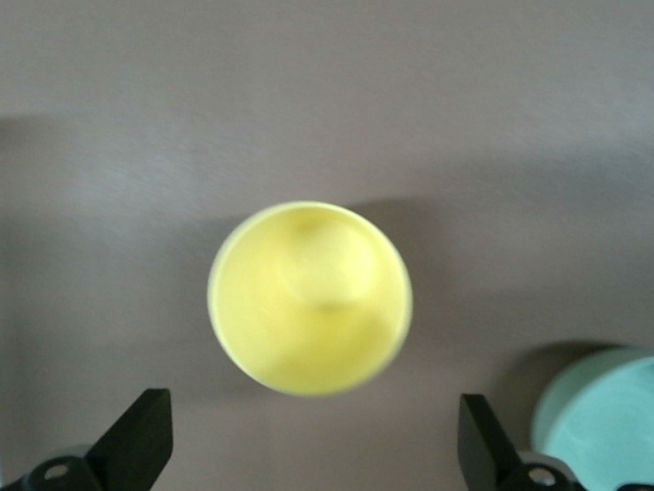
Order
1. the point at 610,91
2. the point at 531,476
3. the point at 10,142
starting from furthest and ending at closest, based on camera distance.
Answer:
the point at 10,142 > the point at 610,91 > the point at 531,476

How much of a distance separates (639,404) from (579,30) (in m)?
0.204

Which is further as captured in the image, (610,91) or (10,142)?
(10,142)

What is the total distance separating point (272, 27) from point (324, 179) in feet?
0.274

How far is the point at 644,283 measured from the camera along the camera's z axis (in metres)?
0.256

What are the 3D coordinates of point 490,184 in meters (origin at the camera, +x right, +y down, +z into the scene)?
(0.087, -0.032, 0.255)

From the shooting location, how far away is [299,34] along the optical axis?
0.252 metres

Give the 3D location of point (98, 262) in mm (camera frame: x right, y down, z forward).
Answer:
(-126, 9, 274)

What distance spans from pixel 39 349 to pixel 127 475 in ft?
0.632

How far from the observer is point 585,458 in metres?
0.267

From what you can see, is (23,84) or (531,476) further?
(23,84)

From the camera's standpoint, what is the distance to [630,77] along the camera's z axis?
24.4 centimetres

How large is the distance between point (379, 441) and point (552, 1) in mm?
253

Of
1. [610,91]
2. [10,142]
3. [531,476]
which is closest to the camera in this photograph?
[531,476]

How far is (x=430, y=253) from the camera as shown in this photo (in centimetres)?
26.2

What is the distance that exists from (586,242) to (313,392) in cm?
17.0

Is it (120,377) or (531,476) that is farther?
(120,377)

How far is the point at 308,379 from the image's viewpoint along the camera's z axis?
19.6 centimetres

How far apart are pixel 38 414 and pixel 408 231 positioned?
23.5cm

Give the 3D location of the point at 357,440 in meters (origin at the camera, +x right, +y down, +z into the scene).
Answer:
(0.017, 0.110, 0.276)

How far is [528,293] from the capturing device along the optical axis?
26.1 cm

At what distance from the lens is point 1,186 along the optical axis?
0.893 ft

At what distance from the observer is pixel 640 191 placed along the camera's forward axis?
0.250 m
